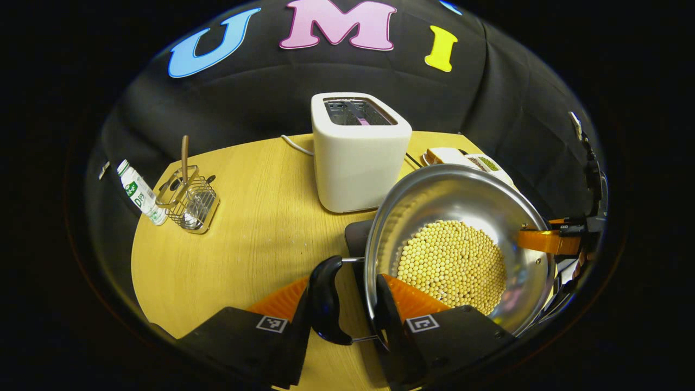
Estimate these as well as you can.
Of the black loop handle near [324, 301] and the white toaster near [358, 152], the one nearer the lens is the black loop handle.
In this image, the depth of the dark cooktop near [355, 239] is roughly 237 millimeters.
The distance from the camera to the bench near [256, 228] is 270 millimeters.
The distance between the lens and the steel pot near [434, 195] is 203 millimeters.
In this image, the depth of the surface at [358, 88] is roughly 490 millimeters.
